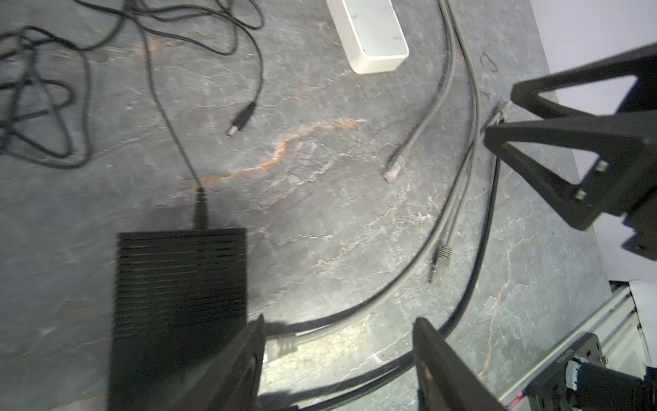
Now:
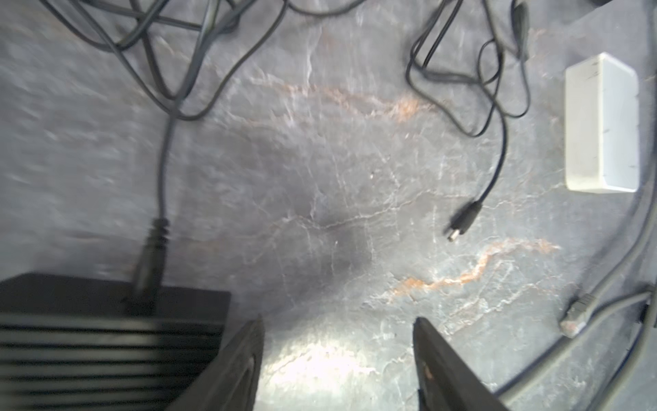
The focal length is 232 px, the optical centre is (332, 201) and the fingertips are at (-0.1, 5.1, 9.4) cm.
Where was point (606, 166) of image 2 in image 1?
[365, 43]
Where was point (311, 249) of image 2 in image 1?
[82, 176]
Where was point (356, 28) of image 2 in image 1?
out of view
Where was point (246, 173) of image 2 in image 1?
out of view
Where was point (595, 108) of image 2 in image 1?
[341, 1]
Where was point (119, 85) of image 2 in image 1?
out of view
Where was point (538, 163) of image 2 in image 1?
[316, 61]
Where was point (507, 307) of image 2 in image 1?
[322, 176]
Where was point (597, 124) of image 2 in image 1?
[346, 13]
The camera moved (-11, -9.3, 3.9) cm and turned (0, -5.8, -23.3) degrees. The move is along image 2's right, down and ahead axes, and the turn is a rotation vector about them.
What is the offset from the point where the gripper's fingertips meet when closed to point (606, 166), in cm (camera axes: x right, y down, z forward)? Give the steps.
In image 1: (365, 43)
Lens distortion: small
With the camera's turn undone = (365, 43) rotated by (0, 5.8, 23.3) degrees = (451, 69)
Disparity in x = 451 - 606 = -155 px
Pixels from centre = 451 - 332 = 119 px
Depth = (focal length * move right - pixels from centre * move ahead) / disparity = (232 * (-11) - 119 * 3.9) / (-155) = (-2552 - 464.1) / (-155) = -3016.1 / (-155) = 19.5 cm
Right of the camera ≈ 23.2 cm
Down from the camera ≈ -2.8 cm
From the fingertips = (right, down, depth) - fingertips = (23.2, -2.8, 19.5) - (-0.1, 5.1, 9.4) = (23.3, -7.9, 10.1) cm
Between the fingers? no
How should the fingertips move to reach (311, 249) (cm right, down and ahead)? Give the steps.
In image 1: (82, 176)
Lens distortion: small
With the camera's turn undone = (82, 176) rotated by (0, 5.8, 23.3) degrees = (154, 95)
Disparity in x = 154 - 311 = -157 px
Pixels from centre = 154 - 332 = -178 px
Depth = (focal length * move right - pixels from centre * move ahead) / disparity = (232 * (-11) - (-178) * 3.9) / (-157) = (-2552 - (-694.2)) / (-157) = -1857.8 / (-157) = 11.8 cm
Right of the camera ≈ -1.1 cm
Down from the camera ≈ 2.2 cm
From the fingertips = (right, down, depth) - fingertips = (-1.1, 2.2, 11.8) - (-0.1, 5.1, 9.4) = (-1.0, -2.9, 2.4) cm
Between the fingers? no
